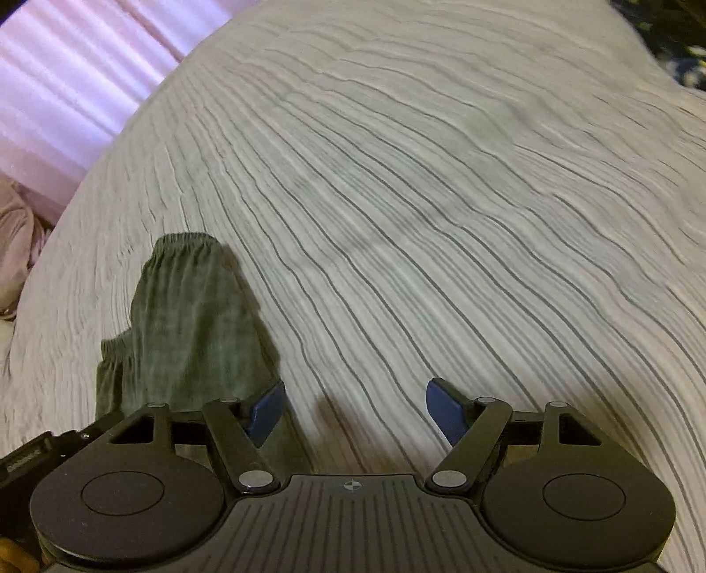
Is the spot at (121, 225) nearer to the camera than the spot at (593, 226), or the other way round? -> spot at (593, 226)
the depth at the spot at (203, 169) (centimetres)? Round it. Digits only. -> 36
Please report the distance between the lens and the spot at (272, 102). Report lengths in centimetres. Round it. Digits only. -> 34
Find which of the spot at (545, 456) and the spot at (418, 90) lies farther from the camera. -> spot at (418, 90)
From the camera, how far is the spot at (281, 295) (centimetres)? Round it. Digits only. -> 23
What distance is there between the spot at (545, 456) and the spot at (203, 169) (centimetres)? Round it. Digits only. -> 43
